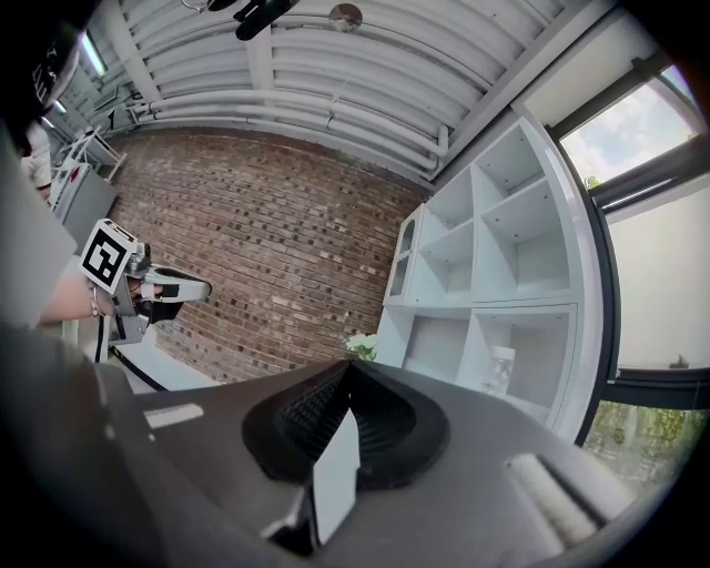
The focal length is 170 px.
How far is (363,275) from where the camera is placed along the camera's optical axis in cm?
119.3

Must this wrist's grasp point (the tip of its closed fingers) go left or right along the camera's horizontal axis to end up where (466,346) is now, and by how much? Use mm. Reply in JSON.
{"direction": "right", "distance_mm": 316}

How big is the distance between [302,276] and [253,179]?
35.13 inches

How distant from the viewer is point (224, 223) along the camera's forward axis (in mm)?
1009

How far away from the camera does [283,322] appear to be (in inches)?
40.60

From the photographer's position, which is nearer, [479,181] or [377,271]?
[479,181]

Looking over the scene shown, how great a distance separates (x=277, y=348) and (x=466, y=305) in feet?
3.525

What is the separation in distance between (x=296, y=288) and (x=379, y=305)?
0.592m

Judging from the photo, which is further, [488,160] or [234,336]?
[234,336]

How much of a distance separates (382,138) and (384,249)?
0.884 meters

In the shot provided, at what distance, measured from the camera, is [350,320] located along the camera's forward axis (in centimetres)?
113.1

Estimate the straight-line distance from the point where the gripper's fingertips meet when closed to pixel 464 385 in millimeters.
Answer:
475

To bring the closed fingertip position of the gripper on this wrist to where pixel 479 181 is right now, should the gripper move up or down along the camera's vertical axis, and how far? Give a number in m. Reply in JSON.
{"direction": "up", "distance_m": 0.442}

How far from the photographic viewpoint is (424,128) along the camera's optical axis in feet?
3.707

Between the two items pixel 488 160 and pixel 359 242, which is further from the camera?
pixel 359 242

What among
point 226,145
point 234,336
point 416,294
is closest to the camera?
point 416,294

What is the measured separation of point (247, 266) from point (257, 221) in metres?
0.335

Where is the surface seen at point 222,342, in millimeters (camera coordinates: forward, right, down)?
(913, -884, 427)

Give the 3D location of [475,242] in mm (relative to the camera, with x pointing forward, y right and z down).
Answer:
(476, 398, -119)

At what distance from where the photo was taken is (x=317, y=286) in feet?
3.648

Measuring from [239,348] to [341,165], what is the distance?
5.282 ft

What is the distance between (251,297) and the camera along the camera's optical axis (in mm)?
1001

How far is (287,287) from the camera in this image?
1.066 meters

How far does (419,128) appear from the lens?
1.148 m

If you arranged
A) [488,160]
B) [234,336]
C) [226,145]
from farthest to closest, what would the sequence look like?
[226,145]
[234,336]
[488,160]

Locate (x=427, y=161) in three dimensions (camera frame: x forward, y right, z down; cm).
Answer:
(113.2, 59.2, -94.9)

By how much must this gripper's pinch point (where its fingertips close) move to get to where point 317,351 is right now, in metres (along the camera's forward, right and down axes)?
(0.948, -0.238, 0.433)
